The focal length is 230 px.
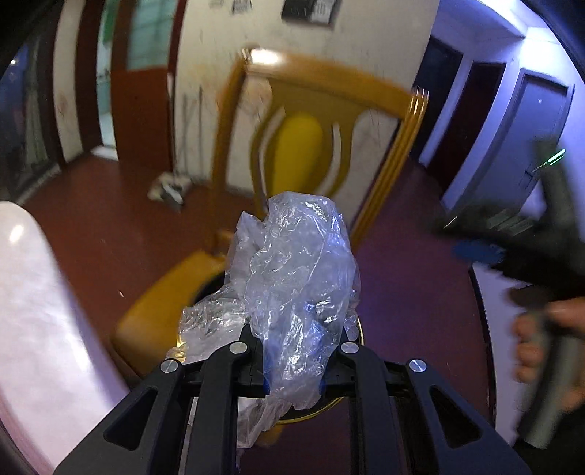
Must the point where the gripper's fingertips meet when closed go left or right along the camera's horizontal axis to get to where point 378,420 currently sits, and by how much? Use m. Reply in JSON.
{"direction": "right", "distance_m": 0.023}

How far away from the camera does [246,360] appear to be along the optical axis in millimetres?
75

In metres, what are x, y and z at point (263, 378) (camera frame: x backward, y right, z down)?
(-0.068, -0.010, 0.045)

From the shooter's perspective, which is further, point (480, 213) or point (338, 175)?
point (338, 175)

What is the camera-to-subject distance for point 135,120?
121.9 centimetres

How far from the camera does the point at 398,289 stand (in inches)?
47.90

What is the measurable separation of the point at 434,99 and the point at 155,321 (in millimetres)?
3704

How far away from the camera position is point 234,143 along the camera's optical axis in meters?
1.24

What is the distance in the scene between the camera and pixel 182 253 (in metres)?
1.09

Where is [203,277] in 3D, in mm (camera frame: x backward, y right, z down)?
(-579, -240, 84)

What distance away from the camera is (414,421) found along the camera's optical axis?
1.78 inches

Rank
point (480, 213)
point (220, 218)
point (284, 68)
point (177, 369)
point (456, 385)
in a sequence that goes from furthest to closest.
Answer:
point (456, 385), point (220, 218), point (284, 68), point (480, 213), point (177, 369)

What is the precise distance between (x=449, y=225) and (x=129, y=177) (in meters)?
2.00

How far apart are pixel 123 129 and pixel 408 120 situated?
2011 mm

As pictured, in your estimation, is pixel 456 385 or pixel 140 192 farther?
pixel 140 192

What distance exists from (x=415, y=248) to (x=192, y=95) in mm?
1867

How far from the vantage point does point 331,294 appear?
9.9 cm

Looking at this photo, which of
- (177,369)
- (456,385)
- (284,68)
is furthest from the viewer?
(456,385)

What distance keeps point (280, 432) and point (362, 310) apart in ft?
2.69

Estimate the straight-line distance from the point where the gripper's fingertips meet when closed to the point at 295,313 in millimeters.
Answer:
40

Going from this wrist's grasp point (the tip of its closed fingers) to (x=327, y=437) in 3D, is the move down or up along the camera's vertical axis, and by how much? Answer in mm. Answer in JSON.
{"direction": "down", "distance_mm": 702}

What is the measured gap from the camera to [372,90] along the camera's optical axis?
31.0 cm

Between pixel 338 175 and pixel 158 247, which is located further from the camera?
pixel 158 247

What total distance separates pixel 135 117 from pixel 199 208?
0.97m

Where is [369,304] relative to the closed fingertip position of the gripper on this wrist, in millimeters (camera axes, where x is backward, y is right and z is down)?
(-981, 408, 267)

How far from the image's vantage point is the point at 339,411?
71.7cm

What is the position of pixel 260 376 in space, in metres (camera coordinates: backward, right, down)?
(-0.069, -0.011, 0.045)
